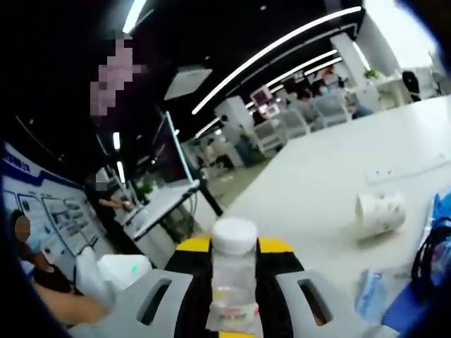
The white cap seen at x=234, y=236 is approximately 3.1 cm in width.
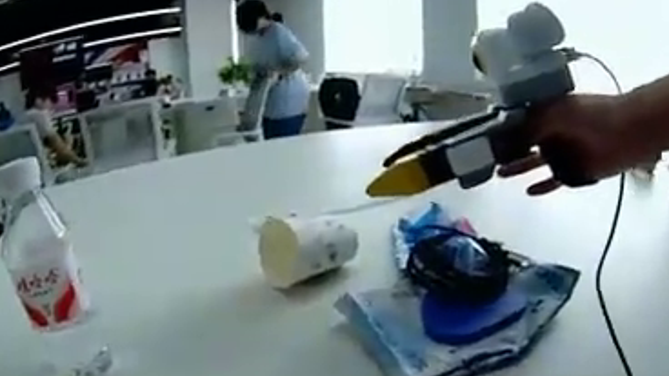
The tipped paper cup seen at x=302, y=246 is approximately 5.8 cm in width.
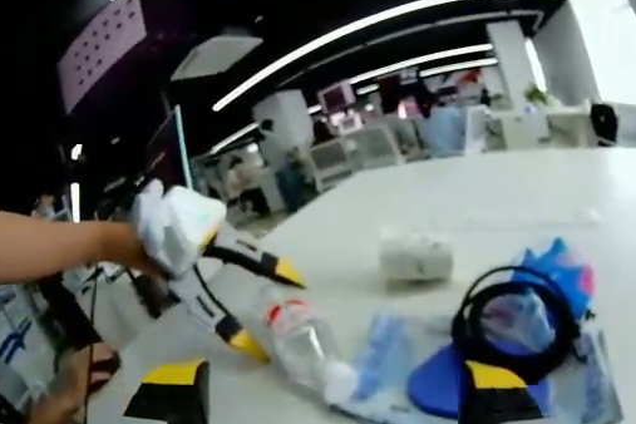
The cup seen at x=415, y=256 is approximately 5.3 cm in width.
